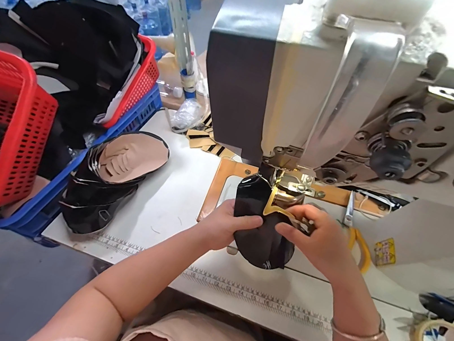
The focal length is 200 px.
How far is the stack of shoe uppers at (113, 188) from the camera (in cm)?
51.4
